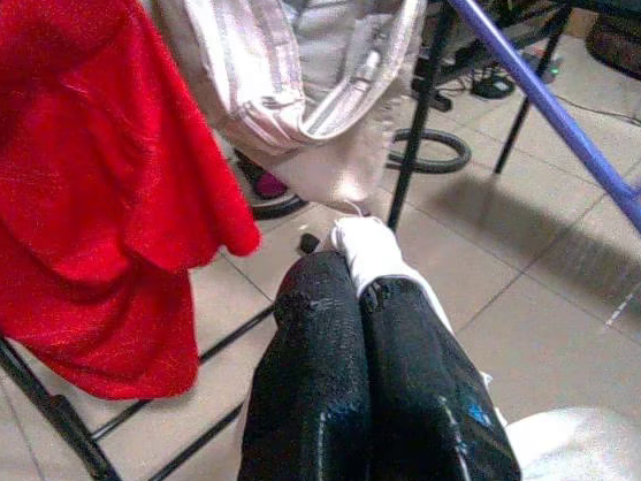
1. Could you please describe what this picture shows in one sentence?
Two black gripper fingers reach towards a pale piece of fabric hanging beside a bright red cloth, with dark metal frames and a tiled floor below.
2. Work out whether point x=353, y=106 or point x=206, y=414 is the more distant one.
point x=206, y=414
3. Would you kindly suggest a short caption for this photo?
Gripper near hanging fabrics
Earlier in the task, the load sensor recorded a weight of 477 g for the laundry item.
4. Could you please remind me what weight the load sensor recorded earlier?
The load sensor recorded a weight of 477 g.
5. Need the farther of point x=149, y=63 and the white cloth seen at x=364, y=247 from the camera.
point x=149, y=63
6. Could you work out the distance between point x=106, y=190 and the white cloth seen at x=364, y=247?
0.389 m
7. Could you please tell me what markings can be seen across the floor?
Thin, straight lines divide the floor into tiles.
